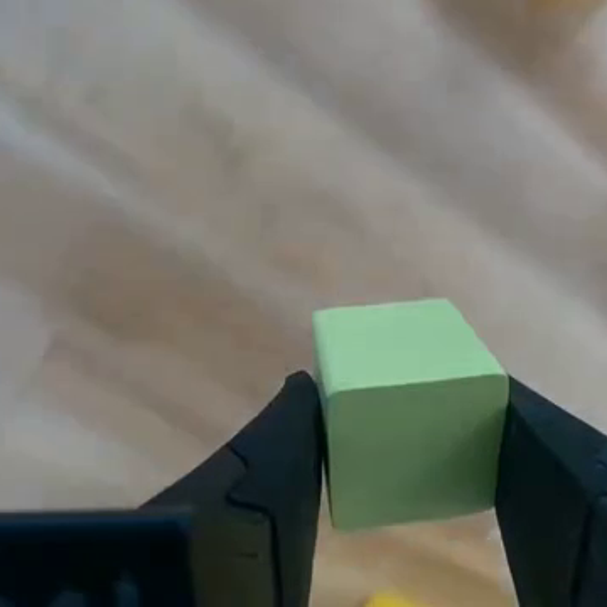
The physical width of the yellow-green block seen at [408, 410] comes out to 3.0 cm.
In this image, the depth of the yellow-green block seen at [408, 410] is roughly 8.5 cm.
